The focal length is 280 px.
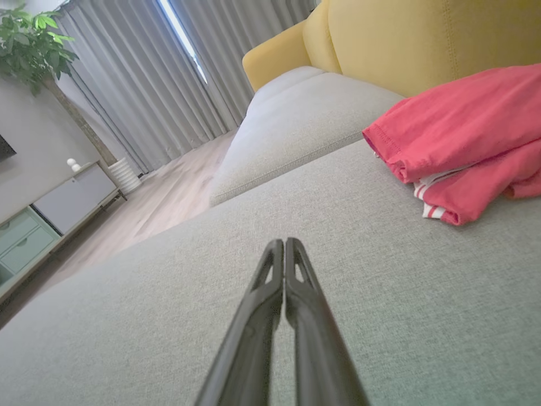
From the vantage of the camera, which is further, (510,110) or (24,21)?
(24,21)

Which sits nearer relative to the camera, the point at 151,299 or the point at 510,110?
the point at 510,110

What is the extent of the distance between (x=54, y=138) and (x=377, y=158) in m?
3.486

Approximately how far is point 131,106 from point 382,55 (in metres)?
3.648

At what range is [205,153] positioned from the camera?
316.3cm

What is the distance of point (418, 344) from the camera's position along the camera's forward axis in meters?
0.149

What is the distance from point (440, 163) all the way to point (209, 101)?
3.722 m

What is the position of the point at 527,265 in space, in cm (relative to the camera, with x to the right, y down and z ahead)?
(15.6, 3.7, 15.6)

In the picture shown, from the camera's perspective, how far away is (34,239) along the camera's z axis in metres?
1.982

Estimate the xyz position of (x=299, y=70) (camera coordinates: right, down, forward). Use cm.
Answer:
(22.3, -100.3, 217.9)

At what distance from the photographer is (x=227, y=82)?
349.8 cm

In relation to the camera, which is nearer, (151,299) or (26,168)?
(151,299)

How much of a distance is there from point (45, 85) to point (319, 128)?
11.285ft

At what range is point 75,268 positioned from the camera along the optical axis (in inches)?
74.28

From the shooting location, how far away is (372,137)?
301mm

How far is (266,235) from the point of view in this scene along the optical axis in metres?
0.302

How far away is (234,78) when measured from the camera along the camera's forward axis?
11.386ft
